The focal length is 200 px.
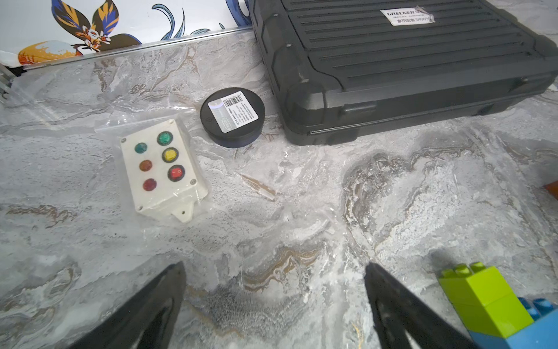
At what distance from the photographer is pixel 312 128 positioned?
210 mm

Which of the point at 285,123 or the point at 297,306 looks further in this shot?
the point at 285,123

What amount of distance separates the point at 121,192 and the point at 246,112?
167mm

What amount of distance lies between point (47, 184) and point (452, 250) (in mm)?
445

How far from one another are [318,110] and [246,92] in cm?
11.8

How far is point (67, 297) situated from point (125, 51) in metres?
0.349

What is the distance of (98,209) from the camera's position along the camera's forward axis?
209 mm

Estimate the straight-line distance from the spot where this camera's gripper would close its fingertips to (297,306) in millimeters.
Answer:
105

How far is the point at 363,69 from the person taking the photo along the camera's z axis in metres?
0.213

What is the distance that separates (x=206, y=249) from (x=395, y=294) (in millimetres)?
167

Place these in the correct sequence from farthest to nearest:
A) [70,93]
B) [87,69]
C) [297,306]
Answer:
[87,69]
[70,93]
[297,306]

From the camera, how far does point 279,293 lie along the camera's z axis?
17.8 cm

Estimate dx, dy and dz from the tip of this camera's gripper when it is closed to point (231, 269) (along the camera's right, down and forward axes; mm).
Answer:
(-42, 43, 91)

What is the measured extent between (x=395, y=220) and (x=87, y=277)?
1.013 feet

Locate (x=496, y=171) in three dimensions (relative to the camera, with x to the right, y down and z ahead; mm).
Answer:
(281, 8, 246)

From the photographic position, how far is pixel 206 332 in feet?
0.536

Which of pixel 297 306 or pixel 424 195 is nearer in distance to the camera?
pixel 297 306

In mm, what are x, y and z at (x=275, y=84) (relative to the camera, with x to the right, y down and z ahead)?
(1, -93, 241)

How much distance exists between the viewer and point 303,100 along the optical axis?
195 millimetres

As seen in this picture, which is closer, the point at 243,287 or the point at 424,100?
the point at 243,287

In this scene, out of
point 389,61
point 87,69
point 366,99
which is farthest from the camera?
point 87,69

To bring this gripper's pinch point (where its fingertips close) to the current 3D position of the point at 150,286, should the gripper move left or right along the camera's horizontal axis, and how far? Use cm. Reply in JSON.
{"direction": "left", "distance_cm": 4.8}

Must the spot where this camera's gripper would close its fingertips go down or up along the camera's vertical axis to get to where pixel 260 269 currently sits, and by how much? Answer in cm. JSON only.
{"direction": "down", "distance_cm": 4.3}

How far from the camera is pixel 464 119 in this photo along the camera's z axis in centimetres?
28.7

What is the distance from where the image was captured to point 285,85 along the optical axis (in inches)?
8.38

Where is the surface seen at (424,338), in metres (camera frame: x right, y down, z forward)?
(0.048, 0.052, 0.063)

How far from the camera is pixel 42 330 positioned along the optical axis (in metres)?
0.161
